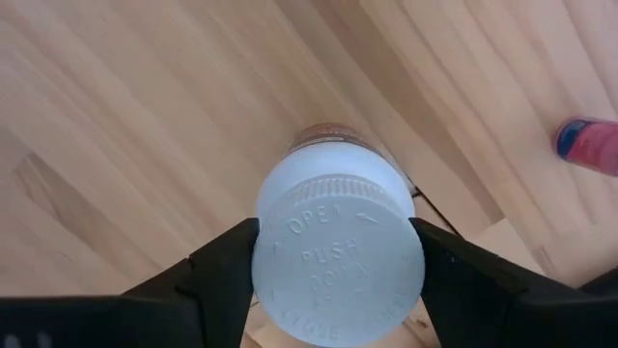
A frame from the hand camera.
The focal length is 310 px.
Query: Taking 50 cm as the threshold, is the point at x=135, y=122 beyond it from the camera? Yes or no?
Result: No.
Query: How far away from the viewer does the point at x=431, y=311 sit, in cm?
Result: 9.0 cm.
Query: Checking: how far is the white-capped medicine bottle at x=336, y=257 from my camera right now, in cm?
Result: 8.9 cm.
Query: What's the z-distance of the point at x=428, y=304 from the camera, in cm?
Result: 9.1 cm.
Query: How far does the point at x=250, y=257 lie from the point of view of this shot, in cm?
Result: 9.0 cm.
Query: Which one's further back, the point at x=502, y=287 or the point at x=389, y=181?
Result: The point at x=389, y=181.
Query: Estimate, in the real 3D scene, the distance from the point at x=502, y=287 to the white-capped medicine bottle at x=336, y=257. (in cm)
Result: 4.1 cm.
